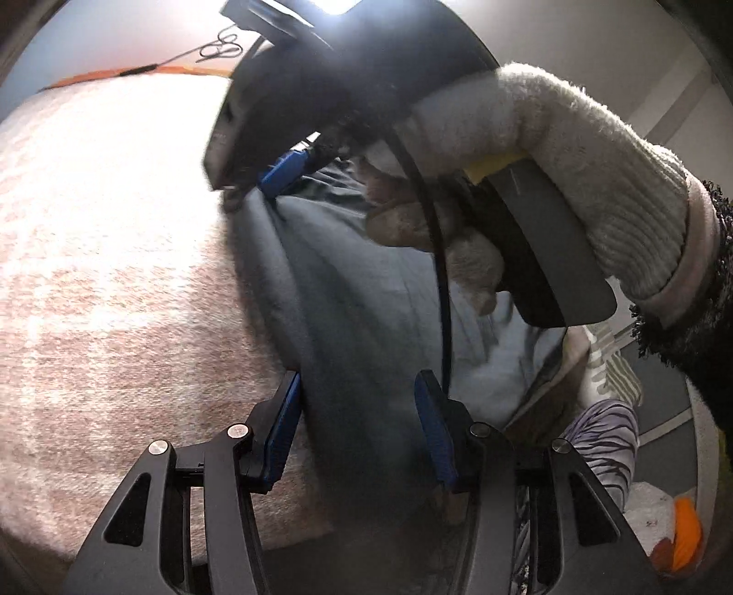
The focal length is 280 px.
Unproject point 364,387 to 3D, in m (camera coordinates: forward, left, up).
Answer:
(0.153, -0.003, -0.050)

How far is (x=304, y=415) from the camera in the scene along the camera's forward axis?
12.9 cm

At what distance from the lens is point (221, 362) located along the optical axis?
0.123 meters

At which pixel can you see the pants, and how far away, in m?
(348, 284), 0.188 m

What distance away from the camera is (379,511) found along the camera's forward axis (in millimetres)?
117

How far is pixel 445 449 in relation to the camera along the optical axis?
0.243ft

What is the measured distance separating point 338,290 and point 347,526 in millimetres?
140

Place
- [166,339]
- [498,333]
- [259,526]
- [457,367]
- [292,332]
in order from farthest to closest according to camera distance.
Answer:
1. [498,333]
2. [457,367]
3. [292,332]
4. [166,339]
5. [259,526]

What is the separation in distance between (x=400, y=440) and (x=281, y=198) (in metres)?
0.186

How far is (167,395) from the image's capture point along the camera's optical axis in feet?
0.326

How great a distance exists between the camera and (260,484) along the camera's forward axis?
0.060 metres

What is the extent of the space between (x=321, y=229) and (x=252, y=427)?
0.153m

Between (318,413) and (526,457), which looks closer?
(526,457)

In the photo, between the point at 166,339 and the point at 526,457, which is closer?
the point at 526,457

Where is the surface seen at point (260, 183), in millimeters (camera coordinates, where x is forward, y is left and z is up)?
(191, 75, 86)

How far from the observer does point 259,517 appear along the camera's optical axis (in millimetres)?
89

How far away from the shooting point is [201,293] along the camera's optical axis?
137 millimetres

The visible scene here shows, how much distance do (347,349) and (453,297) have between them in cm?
12.5
